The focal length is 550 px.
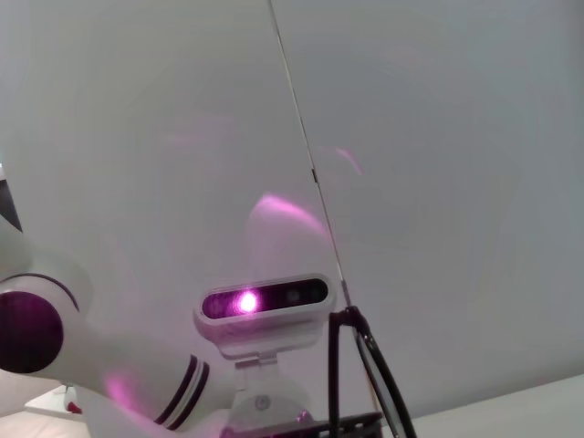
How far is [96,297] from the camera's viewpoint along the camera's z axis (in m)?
0.772

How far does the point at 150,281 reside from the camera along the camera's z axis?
780 millimetres

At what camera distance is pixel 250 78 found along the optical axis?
0.769 m

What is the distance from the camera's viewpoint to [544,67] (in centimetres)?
78.5

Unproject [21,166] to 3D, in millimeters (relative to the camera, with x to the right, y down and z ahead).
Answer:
(-374, -73, 754)

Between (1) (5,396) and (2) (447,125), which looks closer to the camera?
(2) (447,125)

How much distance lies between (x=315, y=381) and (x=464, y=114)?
17.32 inches

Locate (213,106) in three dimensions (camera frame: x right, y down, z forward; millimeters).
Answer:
(-117, -158, 768)

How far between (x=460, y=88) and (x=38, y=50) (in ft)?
1.898

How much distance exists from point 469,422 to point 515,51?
1.683ft

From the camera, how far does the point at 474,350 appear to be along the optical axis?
81.3 centimetres

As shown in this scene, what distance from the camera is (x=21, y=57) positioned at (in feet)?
2.446

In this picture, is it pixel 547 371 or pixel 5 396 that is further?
pixel 5 396

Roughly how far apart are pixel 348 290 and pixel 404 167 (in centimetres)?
19.5

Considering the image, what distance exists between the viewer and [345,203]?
2.592 ft

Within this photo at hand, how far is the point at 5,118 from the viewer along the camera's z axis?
2.458ft

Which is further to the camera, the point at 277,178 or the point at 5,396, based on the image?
the point at 5,396

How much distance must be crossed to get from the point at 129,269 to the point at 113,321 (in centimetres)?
7.7

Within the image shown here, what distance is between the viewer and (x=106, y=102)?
0.758m

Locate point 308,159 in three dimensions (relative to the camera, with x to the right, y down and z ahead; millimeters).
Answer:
(15, -87, 783)

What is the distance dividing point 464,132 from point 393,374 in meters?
0.364
